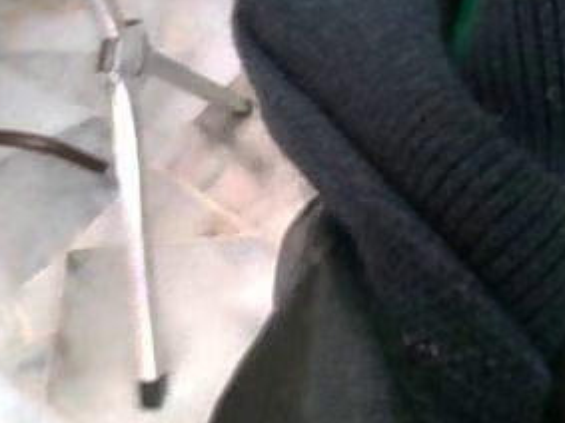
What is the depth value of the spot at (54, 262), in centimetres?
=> 101.7 cm
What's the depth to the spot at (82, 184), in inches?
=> 42.9 in
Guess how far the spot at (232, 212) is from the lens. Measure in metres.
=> 1.026 m
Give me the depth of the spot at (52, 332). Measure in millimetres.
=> 955 mm
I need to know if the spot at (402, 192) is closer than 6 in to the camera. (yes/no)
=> Yes
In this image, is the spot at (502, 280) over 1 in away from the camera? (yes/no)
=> Yes
